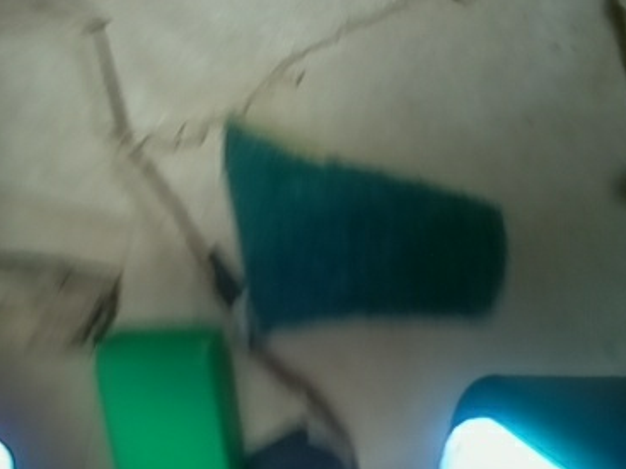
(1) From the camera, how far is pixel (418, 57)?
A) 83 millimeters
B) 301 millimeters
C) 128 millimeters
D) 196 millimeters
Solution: C)
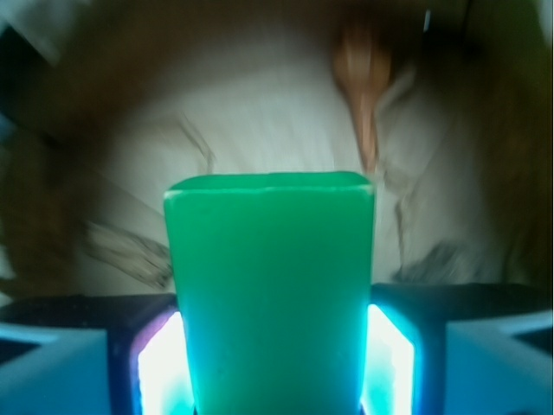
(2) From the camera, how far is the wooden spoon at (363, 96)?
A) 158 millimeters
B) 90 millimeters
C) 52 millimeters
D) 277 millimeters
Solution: A)
